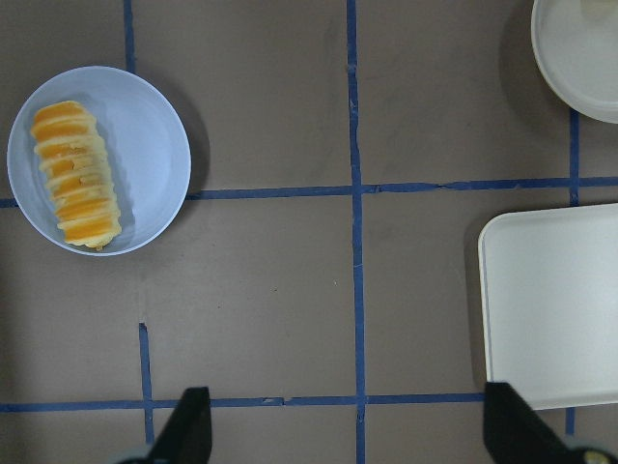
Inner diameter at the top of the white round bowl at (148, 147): 0.189 m
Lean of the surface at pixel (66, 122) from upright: 66°
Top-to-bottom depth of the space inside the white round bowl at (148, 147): 0.023 m
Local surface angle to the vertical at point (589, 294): 90°
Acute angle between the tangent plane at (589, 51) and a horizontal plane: 1°
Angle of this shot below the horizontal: 86°
